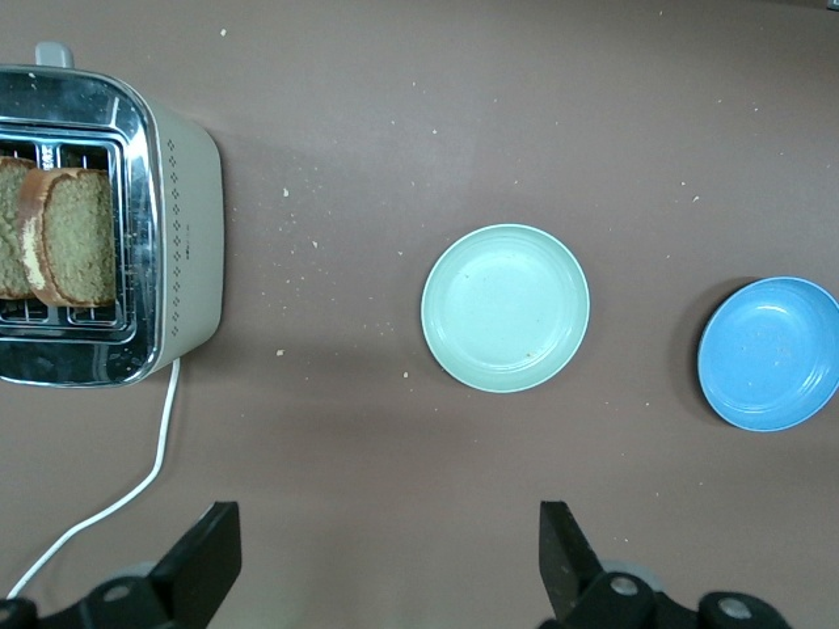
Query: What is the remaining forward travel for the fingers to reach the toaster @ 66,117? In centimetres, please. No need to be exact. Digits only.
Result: 23
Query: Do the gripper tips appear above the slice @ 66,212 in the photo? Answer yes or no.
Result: No
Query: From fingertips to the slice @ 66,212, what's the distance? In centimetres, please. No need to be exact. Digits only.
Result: 35
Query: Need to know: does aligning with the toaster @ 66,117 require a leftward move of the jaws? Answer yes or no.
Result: Yes
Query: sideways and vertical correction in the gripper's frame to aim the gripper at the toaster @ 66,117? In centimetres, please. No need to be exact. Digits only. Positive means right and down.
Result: (-26, -19)
